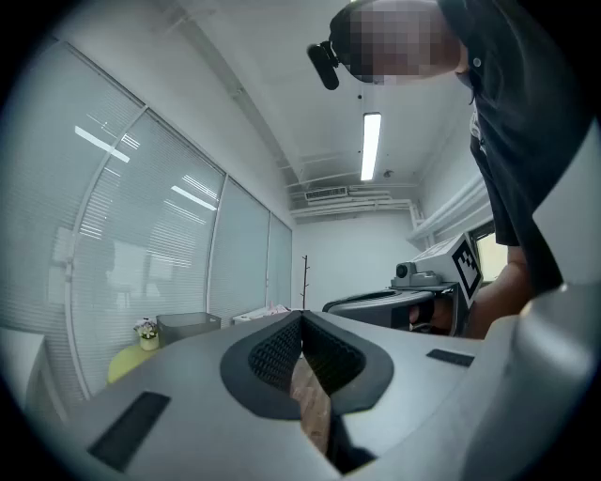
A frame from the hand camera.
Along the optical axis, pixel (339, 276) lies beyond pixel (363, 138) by 163 cm.
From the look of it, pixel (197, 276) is 111 cm from the camera.
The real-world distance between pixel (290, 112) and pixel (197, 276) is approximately 255 cm.
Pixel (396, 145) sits 205 cm from the camera.
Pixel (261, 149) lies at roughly 227 cm from the camera.
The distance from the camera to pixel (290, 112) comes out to 176 cm.
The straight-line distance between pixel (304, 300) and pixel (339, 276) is 95 cm.
